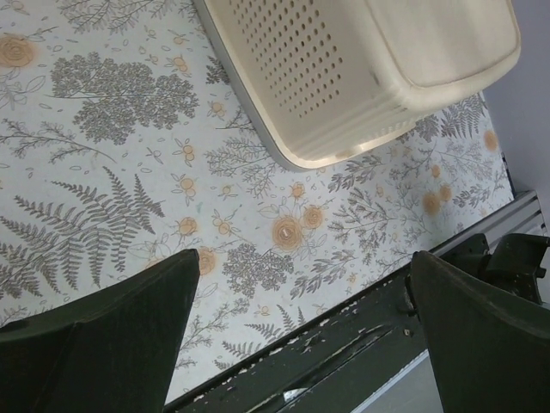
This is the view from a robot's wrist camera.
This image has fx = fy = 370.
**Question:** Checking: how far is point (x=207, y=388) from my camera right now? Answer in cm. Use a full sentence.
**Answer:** In this image, the depth of point (x=207, y=388) is roughly 37.9 cm.

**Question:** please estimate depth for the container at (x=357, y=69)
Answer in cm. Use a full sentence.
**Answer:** The camera sees the container at (x=357, y=69) at a depth of 29.3 cm.

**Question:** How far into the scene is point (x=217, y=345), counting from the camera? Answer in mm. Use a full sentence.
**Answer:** From the viewpoint of this photo, point (x=217, y=345) is 389 mm away.

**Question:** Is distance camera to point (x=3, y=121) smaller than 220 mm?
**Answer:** No

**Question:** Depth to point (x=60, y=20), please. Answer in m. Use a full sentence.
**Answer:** Along the camera's viewing axis, point (x=60, y=20) is 0.363 m out.

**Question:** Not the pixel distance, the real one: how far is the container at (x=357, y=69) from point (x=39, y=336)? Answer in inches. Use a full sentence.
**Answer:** The distance from the container at (x=357, y=69) to point (x=39, y=336) is 11.1 in.

